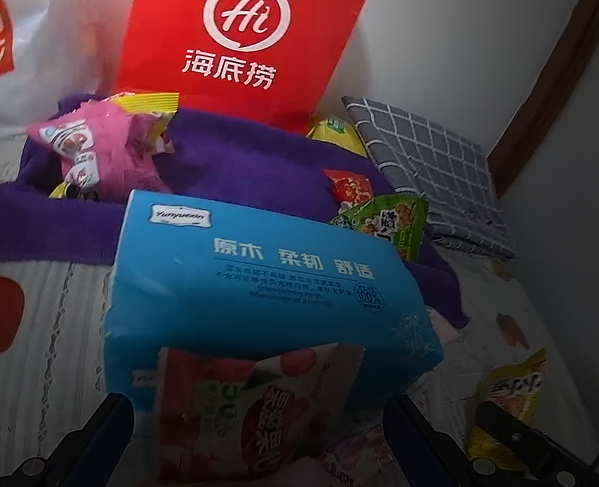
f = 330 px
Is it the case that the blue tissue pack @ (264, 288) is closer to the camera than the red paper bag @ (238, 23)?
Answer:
Yes
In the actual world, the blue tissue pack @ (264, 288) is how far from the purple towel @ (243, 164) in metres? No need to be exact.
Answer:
0.23 m
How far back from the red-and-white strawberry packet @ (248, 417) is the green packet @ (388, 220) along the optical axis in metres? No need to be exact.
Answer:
0.17 m
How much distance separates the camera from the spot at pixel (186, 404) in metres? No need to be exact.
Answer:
0.09 m
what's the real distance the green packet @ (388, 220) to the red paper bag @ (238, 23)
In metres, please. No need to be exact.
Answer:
0.24 m
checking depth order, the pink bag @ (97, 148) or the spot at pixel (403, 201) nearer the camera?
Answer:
The pink bag @ (97, 148)
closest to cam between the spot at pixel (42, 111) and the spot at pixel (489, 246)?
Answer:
The spot at pixel (42, 111)
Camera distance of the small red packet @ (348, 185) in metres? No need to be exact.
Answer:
0.33 m
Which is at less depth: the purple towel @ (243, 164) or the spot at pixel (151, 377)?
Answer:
The spot at pixel (151, 377)
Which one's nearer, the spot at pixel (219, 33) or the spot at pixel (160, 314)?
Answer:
The spot at pixel (160, 314)
